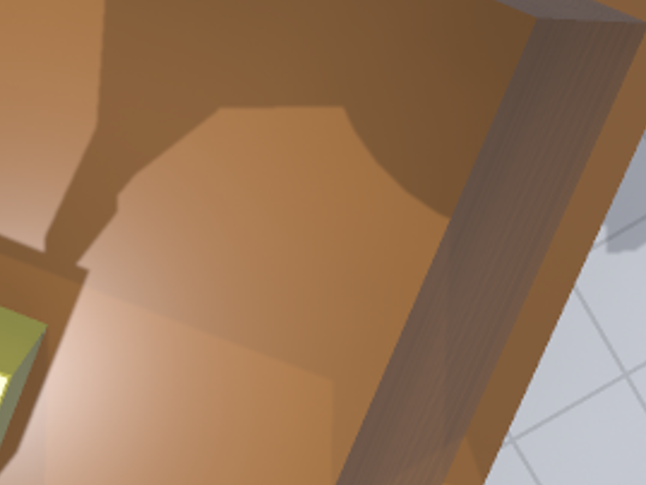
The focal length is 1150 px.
Where along the depth axis is the bin at pixel column 63, row 152, counting from the camera, in centimeters? Round it.
18 centimetres

Find the distance between the bin at pixel column 63, row 152 and the spot at pixel column 325, row 73. In centimeters, please. Round it.
4 centimetres

Relative to the spot at pixel column 587, row 126, how far back does the spot at pixel column 325, row 73 sit, in centimeters? Round it.
5 centimetres

Depth reading at the spot at pixel column 522, row 37, in centimeters? Round it.
18 centimetres

